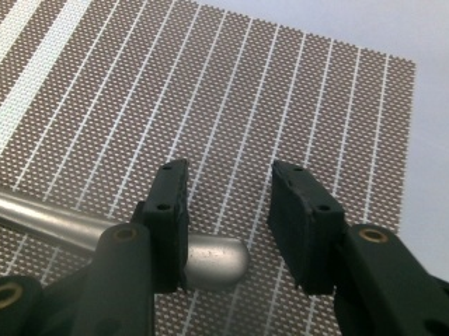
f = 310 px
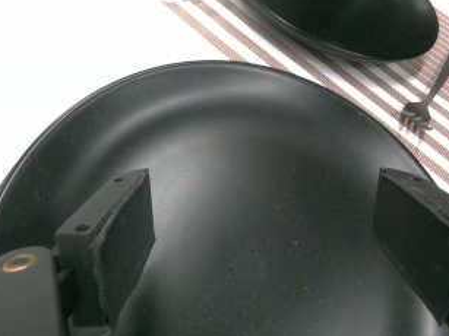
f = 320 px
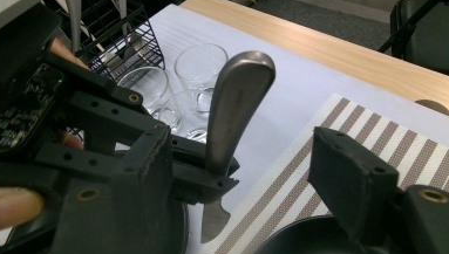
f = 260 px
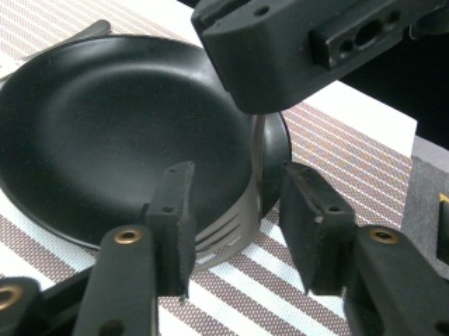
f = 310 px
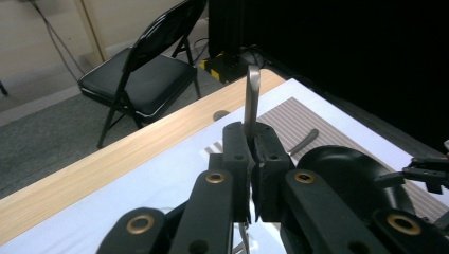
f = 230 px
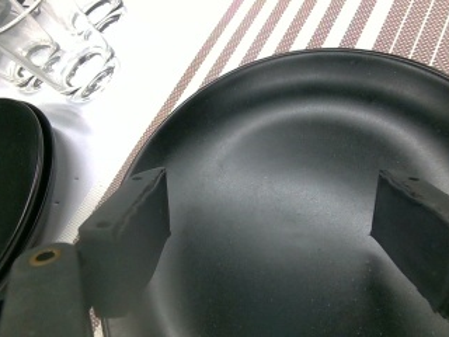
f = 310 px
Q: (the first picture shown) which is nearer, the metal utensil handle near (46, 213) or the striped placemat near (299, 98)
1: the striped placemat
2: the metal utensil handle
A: 2: the metal utensil handle
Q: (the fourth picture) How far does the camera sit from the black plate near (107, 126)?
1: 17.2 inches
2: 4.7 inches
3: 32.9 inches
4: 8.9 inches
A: 4: 8.9 inches
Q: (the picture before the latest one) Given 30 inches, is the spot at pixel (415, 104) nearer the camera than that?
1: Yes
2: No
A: 2: No
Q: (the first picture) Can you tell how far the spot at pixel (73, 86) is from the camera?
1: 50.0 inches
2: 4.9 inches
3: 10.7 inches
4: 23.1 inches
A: 2: 4.9 inches
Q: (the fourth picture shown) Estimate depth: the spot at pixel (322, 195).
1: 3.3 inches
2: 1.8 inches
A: 1: 3.3 inches
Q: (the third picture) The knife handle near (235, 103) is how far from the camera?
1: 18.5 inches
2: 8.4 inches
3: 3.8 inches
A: 3: 3.8 inches
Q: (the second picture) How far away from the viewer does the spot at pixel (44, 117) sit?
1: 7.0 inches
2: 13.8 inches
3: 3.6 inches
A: 1: 7.0 inches
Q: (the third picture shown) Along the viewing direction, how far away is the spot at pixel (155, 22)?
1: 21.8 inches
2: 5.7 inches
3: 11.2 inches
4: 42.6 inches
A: 1: 21.8 inches
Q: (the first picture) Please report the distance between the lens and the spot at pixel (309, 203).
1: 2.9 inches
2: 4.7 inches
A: 1: 2.9 inches
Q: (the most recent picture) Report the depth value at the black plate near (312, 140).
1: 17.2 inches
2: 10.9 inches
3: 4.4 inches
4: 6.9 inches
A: 4: 6.9 inches
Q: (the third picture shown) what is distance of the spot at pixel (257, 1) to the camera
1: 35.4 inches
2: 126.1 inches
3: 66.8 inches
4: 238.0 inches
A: 3: 66.8 inches
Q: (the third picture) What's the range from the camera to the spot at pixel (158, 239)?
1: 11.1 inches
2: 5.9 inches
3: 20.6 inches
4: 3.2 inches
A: 1: 11.1 inches
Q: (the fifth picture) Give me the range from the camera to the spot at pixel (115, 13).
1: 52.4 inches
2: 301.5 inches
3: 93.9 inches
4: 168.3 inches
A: 1: 52.4 inches
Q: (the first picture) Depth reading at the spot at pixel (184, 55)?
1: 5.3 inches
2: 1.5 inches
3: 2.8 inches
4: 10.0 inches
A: 1: 5.3 inches
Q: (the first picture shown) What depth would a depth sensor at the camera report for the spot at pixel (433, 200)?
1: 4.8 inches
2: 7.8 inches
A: 1: 4.8 inches
